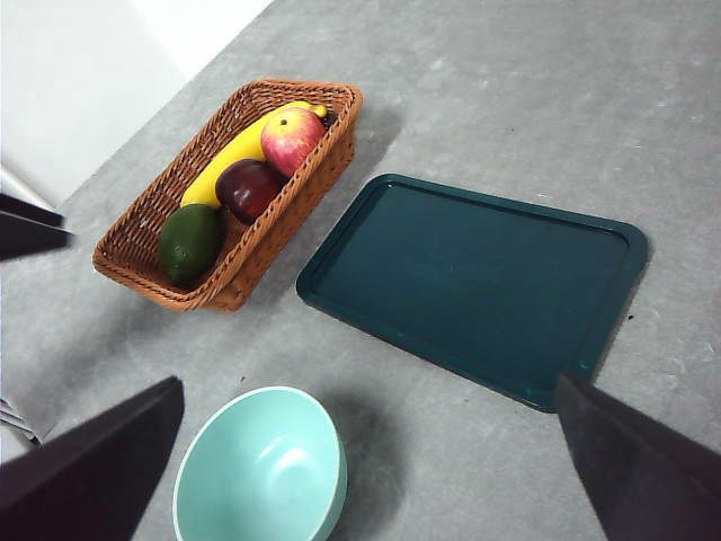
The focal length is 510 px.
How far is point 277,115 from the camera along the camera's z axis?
0.531 m

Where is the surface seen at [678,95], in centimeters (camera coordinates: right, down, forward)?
(28.0, -15.8, 46.1)

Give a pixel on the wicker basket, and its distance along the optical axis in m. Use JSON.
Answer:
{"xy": [148, 231], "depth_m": 0.567}

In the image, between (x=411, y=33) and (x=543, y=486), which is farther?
(x=411, y=33)

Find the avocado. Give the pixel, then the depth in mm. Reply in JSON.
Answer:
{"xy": [189, 240], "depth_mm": 507}

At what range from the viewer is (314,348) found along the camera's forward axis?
0.440m

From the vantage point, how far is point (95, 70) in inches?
54.29

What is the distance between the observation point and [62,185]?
1.425 m

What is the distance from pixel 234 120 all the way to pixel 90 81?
1.015 metres

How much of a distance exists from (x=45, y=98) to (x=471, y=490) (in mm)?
1467

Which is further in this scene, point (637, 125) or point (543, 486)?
point (637, 125)

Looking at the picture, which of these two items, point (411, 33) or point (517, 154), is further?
point (411, 33)

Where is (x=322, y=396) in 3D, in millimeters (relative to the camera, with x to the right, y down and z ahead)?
(-38, 103, 411)

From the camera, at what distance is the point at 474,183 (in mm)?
486

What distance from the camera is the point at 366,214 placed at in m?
0.509

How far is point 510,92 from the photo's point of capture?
0.543 meters

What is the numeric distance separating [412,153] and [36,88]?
48.13 inches

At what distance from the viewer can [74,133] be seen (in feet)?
4.592

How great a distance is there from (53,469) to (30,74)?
1536 millimetres
